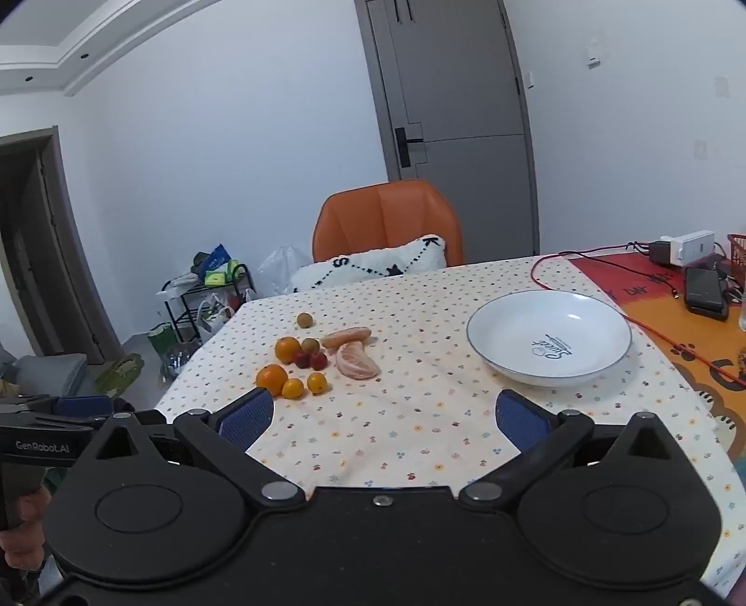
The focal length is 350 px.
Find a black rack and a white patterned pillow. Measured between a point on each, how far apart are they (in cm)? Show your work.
Black rack: pixel (187, 318), depth: about 218.7 cm
White patterned pillow: pixel (423, 253), depth: about 104.7 cm
Difference in the image plane: about 152.6 cm
Depth difference = 218.7 - 104.7 = 114.0 cm
Distance = sqrt(difference in the image plane^2 + depth difference^2) = sqrt(152.6^2 + 114.0^2) = 190.5 cm
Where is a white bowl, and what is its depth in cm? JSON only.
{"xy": [542, 337], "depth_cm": 42.3}
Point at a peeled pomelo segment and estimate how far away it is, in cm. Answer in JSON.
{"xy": [353, 362], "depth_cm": 43.4}
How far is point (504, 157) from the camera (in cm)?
184.2
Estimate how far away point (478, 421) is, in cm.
32.3
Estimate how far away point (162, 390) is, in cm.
181.0
